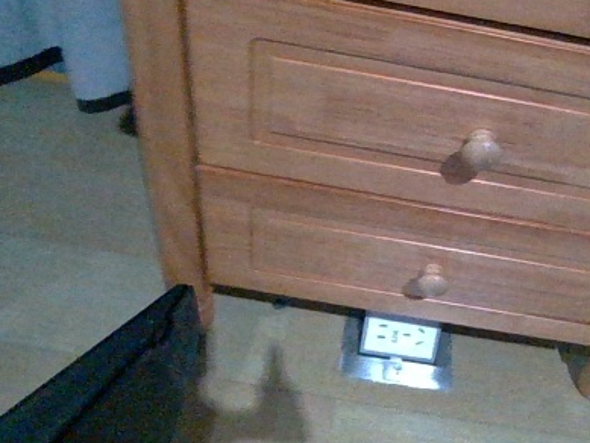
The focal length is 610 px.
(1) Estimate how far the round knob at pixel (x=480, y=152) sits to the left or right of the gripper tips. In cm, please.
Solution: right by 4.9 centimeters
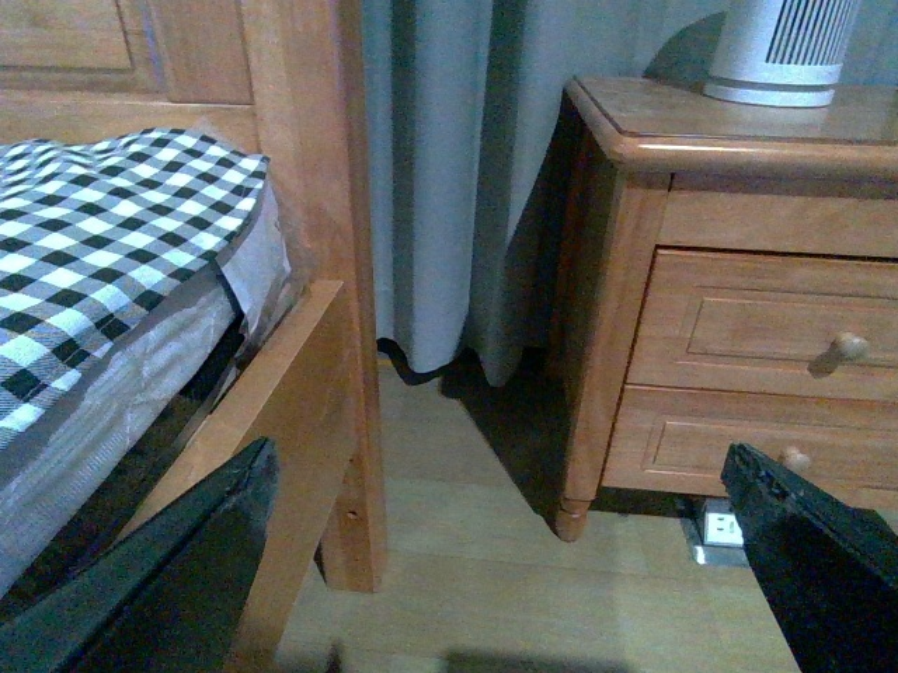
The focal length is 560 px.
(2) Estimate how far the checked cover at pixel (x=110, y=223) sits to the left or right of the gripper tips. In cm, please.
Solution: left by 17.1 centimeters
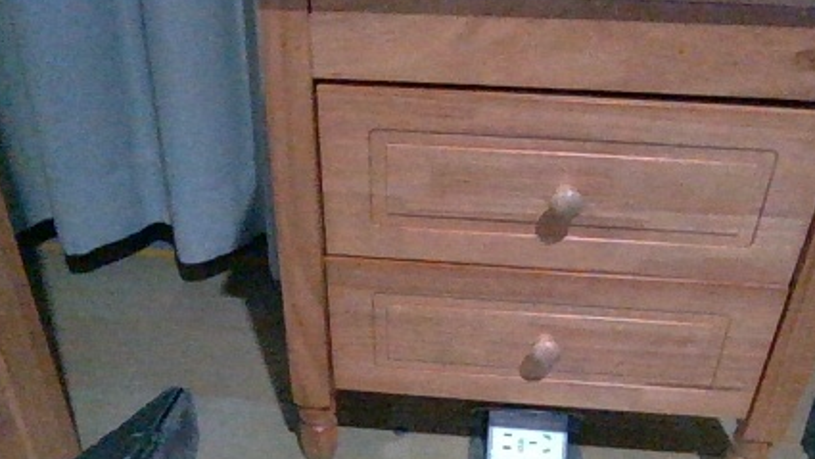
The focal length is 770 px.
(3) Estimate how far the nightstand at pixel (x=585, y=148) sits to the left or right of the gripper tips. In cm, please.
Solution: right by 9.5 centimeters
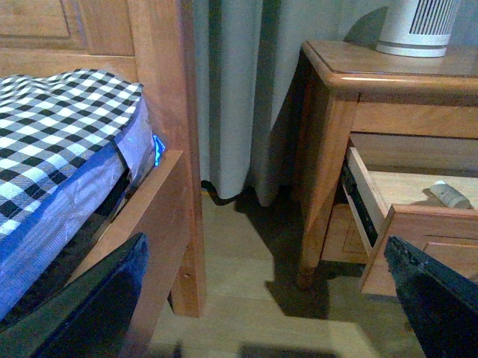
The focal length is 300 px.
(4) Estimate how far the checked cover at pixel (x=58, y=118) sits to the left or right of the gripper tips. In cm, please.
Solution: left by 17.1 centimeters
